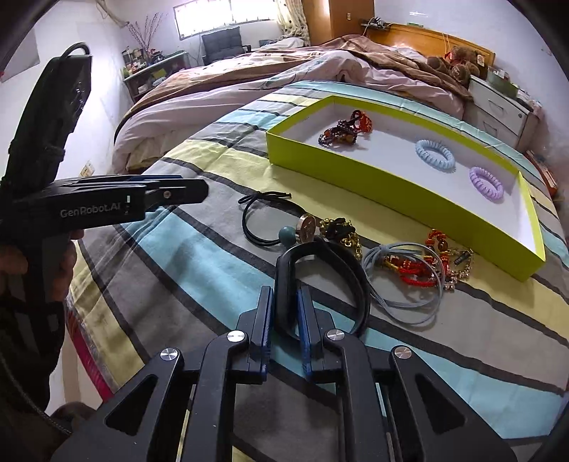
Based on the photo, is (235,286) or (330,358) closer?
(330,358)

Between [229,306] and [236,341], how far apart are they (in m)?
0.055

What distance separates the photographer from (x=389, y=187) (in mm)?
144

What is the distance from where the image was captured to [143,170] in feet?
2.041

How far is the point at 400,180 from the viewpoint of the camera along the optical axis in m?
0.133

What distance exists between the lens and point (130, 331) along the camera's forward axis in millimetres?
119

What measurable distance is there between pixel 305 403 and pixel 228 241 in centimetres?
12.0

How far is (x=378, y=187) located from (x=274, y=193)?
0.084 m

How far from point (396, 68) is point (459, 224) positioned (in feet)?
3.515

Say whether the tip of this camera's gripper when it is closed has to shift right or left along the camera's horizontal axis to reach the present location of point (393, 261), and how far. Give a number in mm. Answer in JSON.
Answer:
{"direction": "right", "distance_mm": 69}

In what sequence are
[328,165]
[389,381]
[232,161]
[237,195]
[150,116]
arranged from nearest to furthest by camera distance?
1. [389,381]
2. [328,165]
3. [237,195]
4. [232,161]
5. [150,116]

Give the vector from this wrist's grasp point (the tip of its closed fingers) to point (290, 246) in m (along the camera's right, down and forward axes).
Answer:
(0.004, -0.031, 0.017)

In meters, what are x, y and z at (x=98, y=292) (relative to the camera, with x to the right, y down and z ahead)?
(-0.164, 0.048, 0.138)

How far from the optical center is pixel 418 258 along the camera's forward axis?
0.120 metres

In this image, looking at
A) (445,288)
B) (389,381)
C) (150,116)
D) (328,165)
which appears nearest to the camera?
(389,381)

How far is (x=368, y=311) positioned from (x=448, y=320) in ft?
0.196

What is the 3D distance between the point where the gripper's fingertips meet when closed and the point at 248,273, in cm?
2.9

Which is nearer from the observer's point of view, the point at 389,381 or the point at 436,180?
the point at 389,381

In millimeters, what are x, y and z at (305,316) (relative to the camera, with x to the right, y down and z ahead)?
(10, 34, 92)

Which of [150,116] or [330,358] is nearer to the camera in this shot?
[330,358]

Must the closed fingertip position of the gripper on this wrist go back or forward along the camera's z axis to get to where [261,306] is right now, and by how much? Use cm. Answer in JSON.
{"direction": "back", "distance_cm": 3.0}

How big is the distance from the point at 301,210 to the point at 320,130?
0.452 ft

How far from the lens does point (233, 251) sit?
0.500 feet

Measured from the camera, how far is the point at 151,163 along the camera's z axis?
0.615 m

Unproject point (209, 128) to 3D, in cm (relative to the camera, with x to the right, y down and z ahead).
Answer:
(-10.9, -16.4, 28.3)

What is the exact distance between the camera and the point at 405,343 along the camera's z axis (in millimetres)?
101

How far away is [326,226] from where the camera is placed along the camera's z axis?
0.150 metres
